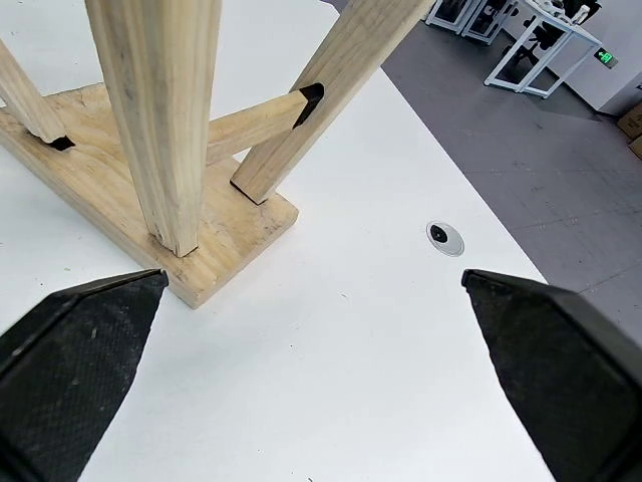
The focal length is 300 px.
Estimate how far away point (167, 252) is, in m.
0.225
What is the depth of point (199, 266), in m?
0.230
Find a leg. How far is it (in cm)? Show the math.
Pixel: (359, 59)
Edge pixels: (305, 68), (346, 102)
Size in the image = √((346 − 305)² + (102 − 68)²) = 53 px
Physical size ≈ 3.3 cm
Distance = focal length × physical size / size in the image = 300 × 3.3 / 53 = 18.7 cm
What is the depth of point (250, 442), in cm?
20.9
